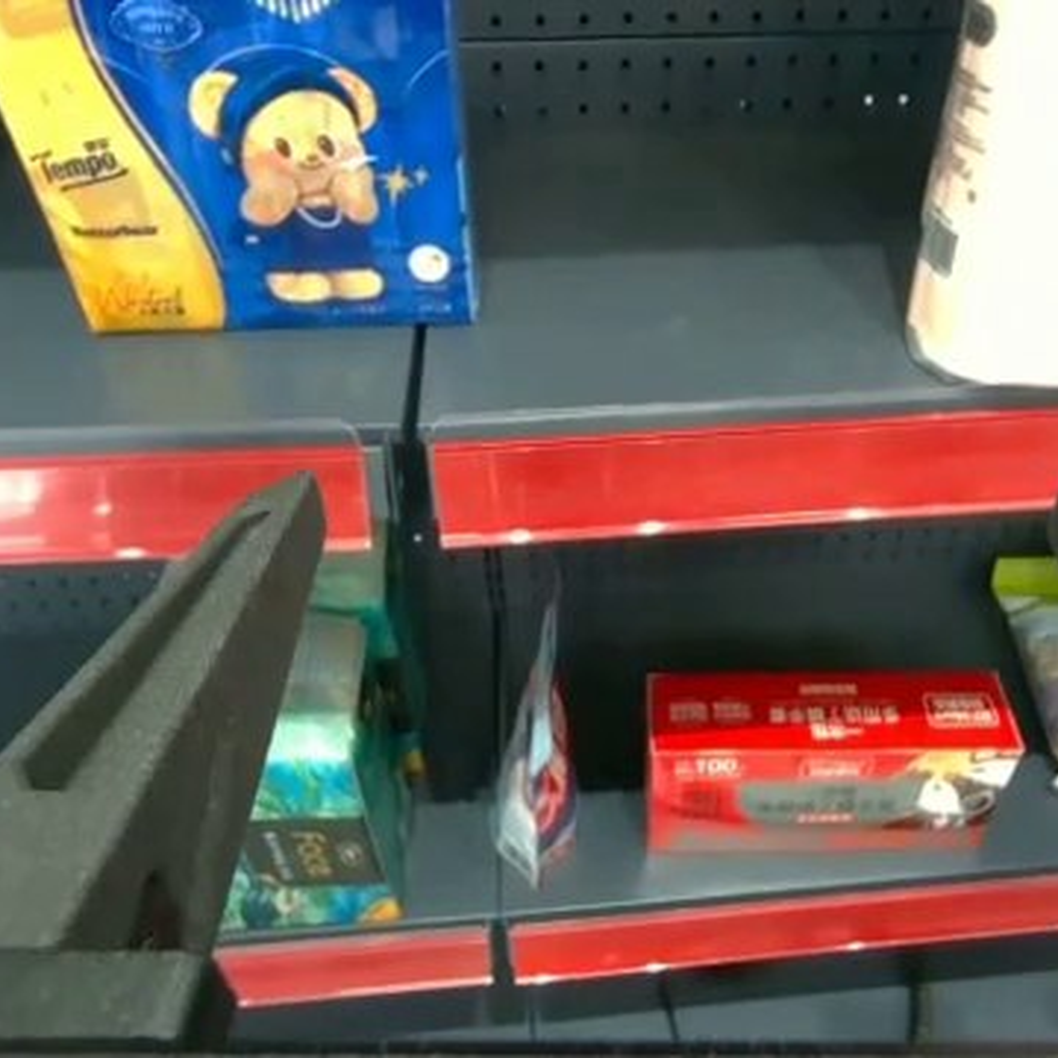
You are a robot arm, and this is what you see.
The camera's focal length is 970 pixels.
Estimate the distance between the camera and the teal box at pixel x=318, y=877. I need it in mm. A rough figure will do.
About 576 mm.

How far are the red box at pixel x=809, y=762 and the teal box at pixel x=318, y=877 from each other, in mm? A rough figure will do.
About 307 mm.

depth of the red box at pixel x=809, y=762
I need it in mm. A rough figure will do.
About 608 mm.

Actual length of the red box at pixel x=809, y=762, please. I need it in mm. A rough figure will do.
About 233 mm.

